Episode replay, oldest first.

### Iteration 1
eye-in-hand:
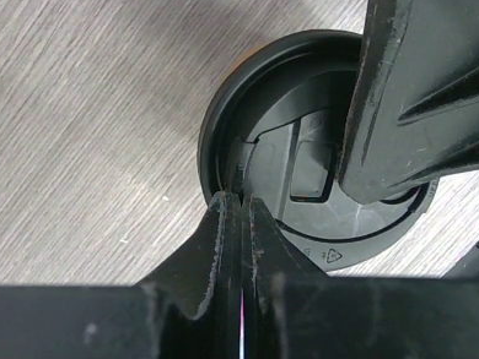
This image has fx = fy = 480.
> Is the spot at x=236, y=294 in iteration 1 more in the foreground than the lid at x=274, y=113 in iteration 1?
Yes
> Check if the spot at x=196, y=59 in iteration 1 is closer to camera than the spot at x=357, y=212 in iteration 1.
No

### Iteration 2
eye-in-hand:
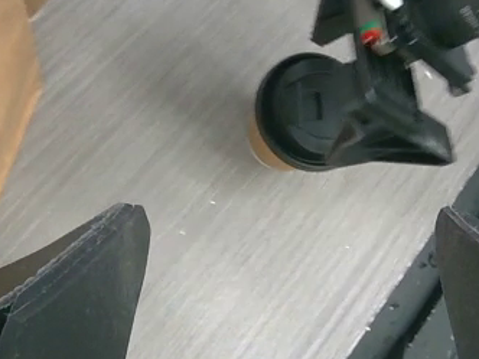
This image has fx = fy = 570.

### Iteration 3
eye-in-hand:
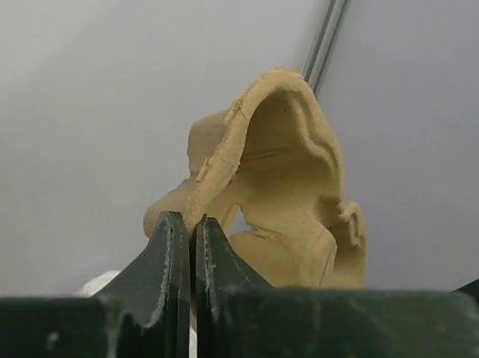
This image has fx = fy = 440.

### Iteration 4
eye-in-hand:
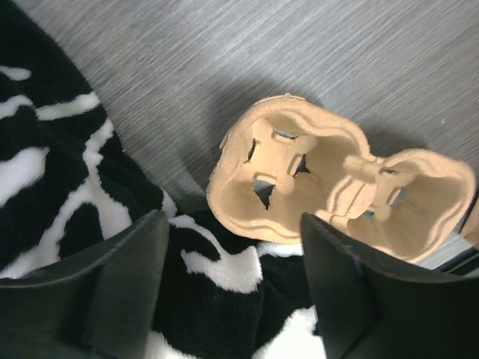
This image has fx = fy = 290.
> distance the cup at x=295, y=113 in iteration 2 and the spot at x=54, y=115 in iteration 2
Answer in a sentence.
My estimate is 19.6 centimeters.
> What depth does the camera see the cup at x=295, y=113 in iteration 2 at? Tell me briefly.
Depth: 39.3 centimeters.
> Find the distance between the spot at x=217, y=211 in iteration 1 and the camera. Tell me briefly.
12.6 centimeters from the camera.
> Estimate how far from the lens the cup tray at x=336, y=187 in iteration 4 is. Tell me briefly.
Estimated at 21.2 centimeters.
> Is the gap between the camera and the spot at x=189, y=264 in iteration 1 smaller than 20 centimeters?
Yes
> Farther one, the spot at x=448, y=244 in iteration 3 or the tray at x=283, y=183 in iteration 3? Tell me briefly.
Farther: the spot at x=448, y=244 in iteration 3
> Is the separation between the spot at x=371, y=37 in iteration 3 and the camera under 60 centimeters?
No
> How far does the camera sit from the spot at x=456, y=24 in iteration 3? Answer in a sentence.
Its depth is about 63.8 centimeters.
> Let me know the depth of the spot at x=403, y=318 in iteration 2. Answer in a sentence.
It's about 51.6 centimeters away.
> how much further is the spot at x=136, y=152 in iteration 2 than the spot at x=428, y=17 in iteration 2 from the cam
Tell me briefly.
Around 21.9 centimeters, I think.
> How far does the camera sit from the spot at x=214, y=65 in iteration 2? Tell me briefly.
49.7 centimeters from the camera.
